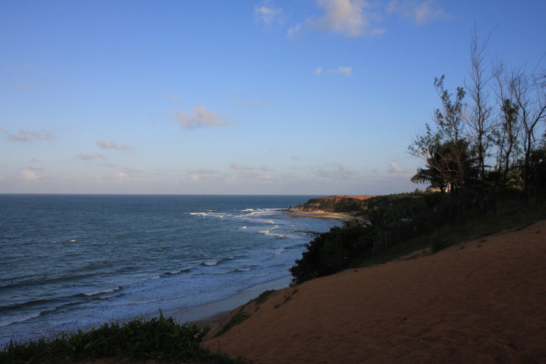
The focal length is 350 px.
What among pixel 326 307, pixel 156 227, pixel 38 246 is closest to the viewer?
pixel 326 307

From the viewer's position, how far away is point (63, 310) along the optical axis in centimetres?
1828

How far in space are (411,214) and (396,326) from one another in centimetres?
2232

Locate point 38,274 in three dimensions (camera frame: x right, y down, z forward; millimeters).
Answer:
(-17320, 6846, 25594)

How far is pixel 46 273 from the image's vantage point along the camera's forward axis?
25922 mm

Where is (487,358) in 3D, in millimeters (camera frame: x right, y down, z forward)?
(3102, 2544, 5000)

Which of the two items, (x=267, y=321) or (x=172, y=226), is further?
(x=172, y=226)

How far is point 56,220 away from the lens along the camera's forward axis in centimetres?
6856

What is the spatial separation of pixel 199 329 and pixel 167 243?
128 ft

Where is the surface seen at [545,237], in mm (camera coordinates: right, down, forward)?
(9239, 1888, 11734)

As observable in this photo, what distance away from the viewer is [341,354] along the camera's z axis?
20.8ft

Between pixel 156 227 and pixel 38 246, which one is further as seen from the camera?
pixel 156 227

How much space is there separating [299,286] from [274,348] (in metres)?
7.98

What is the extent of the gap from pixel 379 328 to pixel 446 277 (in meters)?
3.87

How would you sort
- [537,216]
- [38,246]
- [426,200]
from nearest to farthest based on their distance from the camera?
[537,216] < [426,200] < [38,246]

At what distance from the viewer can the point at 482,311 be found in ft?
22.5

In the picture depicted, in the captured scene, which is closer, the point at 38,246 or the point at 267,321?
the point at 267,321

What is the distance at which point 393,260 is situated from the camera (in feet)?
54.0

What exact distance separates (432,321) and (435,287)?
275cm

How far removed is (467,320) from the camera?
6621 millimetres

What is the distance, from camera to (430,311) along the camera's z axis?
7.72 m

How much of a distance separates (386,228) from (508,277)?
1385 cm

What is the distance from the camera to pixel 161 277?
26.1 m
